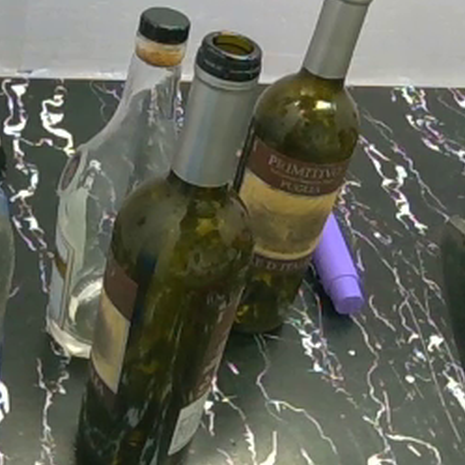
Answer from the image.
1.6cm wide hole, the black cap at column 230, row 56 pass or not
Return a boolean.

False

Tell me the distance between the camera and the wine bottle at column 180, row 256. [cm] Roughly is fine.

About 35cm

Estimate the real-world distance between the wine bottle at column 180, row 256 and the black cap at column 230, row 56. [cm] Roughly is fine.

About 10cm

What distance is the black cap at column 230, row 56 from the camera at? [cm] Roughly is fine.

About 31cm

